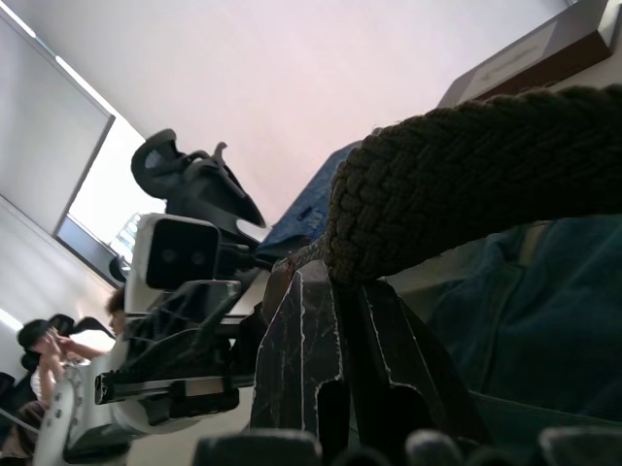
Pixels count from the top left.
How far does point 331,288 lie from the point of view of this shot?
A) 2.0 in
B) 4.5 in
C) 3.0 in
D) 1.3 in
C)
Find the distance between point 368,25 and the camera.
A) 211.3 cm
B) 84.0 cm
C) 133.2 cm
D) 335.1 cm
B)
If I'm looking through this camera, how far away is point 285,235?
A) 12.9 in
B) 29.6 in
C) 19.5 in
B)
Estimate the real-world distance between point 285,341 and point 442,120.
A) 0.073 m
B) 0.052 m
B)
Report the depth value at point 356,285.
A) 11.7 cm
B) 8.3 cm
B)
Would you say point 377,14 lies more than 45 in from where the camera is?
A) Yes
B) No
B)
